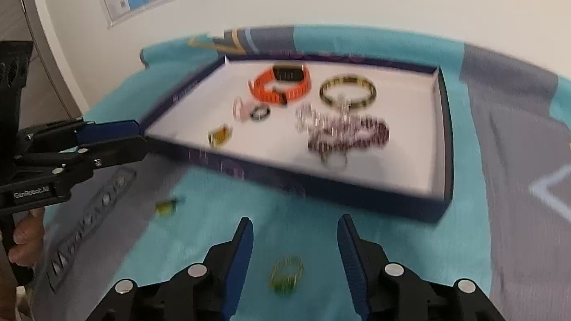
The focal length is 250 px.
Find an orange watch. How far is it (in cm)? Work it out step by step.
Position in the image: (284, 74)
Opposite edges: (255, 98), (308, 70)
Size in pixels = √((308 − 255)² + (98 − 70)²) = 60 px
True size ≈ 6.9 cm
Depth = focal length × true size ÷ size in pixels = 250 × 6.9 ÷ 60 = 28.8 cm
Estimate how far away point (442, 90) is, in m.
0.210
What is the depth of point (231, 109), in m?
0.280
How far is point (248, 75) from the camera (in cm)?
33.8
